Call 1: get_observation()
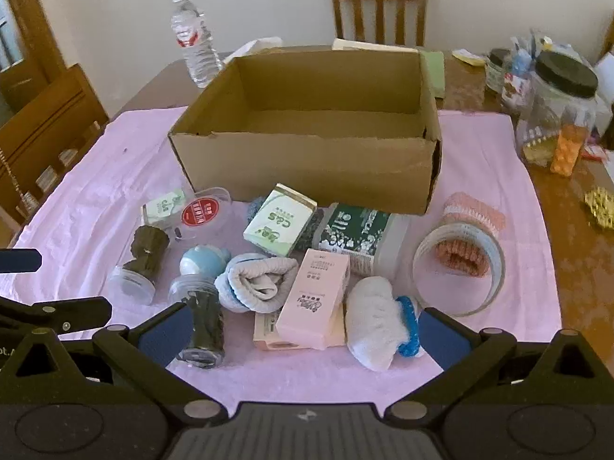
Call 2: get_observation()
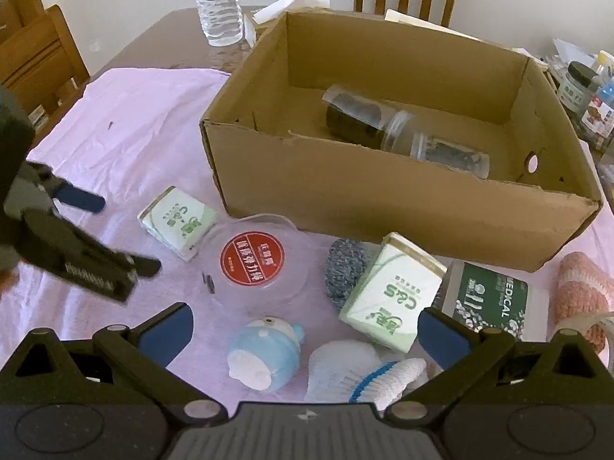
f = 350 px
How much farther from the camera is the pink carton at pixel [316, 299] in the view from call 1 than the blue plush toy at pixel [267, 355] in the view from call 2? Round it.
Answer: 8 cm
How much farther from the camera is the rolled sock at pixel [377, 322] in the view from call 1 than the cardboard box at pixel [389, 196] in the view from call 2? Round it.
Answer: 4 cm
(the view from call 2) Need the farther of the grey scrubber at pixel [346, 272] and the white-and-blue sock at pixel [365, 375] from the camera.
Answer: the grey scrubber
